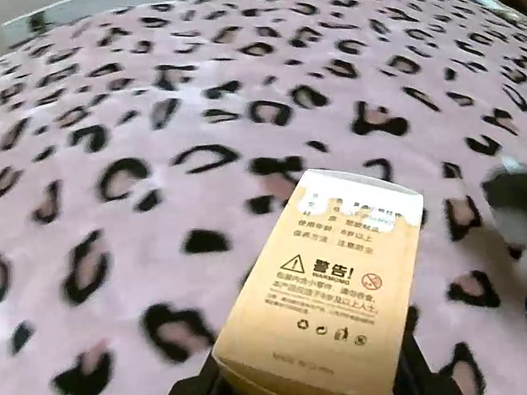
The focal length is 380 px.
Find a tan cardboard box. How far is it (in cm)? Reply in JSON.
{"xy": [306, 349], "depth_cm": 9.3}
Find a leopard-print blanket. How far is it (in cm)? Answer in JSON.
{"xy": [47, 234], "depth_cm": 17.9}
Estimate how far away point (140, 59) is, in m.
0.310
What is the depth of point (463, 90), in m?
0.308
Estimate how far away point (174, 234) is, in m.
0.190
